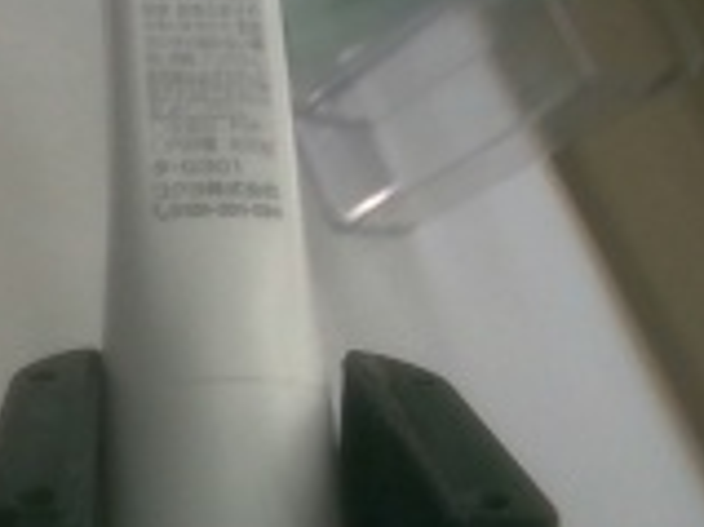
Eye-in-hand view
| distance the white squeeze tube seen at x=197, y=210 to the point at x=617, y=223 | 163.3 centimetres |
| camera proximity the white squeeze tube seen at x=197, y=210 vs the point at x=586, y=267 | the white squeeze tube seen at x=197, y=210 |
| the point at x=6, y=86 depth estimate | 21.6 centimetres |
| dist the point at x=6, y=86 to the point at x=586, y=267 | 34.8 centimetres |
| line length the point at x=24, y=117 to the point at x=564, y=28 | 14.2 centimetres |
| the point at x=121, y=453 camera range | 7.9 centimetres |
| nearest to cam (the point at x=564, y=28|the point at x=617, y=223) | the point at x=564, y=28 |
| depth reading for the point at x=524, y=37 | 27.9 centimetres |
